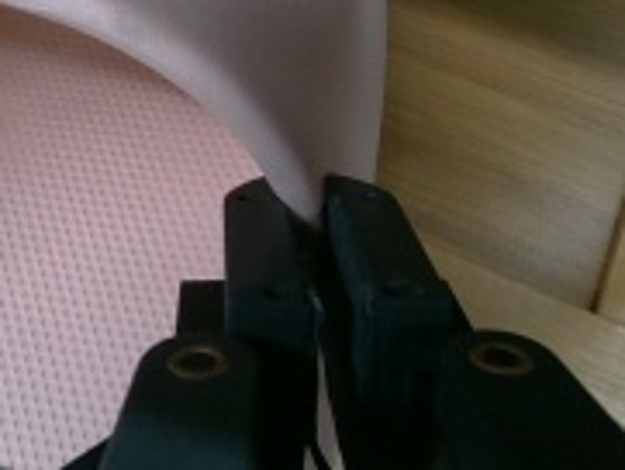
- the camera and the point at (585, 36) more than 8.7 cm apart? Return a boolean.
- True
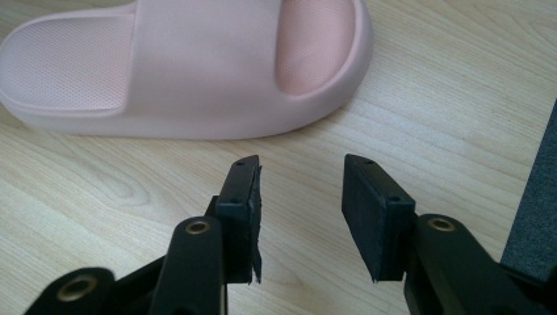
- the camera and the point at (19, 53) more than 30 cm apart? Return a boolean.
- False
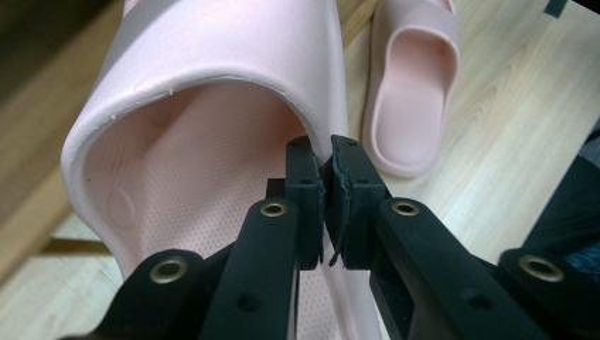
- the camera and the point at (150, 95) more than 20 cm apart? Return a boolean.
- False
